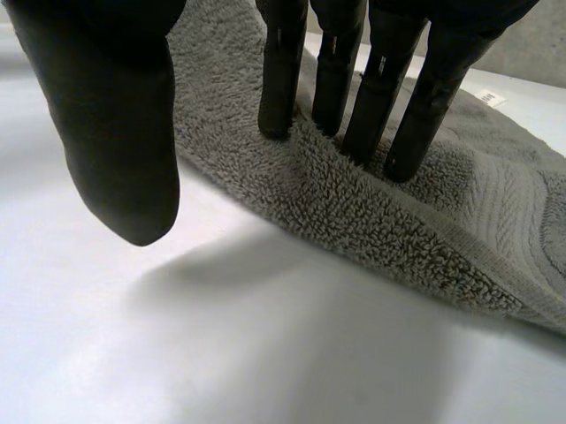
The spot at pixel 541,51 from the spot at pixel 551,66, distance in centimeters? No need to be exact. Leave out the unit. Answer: 3
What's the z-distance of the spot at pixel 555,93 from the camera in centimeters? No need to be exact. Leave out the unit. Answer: 52
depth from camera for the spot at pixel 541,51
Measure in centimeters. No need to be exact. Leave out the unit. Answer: 55
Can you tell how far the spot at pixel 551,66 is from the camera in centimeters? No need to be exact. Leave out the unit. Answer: 55
